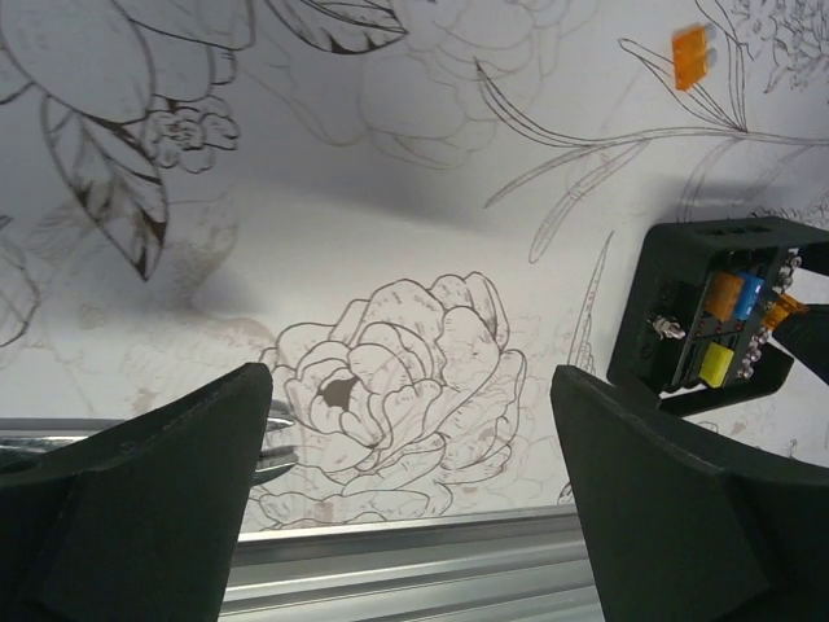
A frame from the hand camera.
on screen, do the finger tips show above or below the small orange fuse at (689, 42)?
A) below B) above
A
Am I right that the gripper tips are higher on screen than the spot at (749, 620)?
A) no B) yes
B
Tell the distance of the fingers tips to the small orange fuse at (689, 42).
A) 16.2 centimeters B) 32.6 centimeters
A
